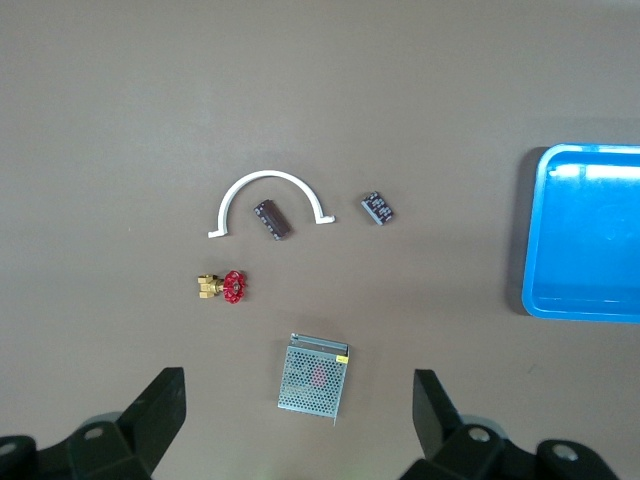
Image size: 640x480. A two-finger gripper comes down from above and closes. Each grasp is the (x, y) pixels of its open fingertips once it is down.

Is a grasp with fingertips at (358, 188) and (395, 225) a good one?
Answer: Yes

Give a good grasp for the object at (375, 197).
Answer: [[363, 218], [390, 198]]

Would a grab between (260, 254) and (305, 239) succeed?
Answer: No

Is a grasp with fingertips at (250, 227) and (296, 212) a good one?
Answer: Yes

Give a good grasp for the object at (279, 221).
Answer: [[262, 227], [284, 211]]

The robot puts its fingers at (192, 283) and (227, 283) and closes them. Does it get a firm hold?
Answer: No

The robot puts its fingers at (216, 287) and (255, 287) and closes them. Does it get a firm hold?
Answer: Yes

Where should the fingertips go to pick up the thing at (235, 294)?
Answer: [[218, 281], [254, 286]]

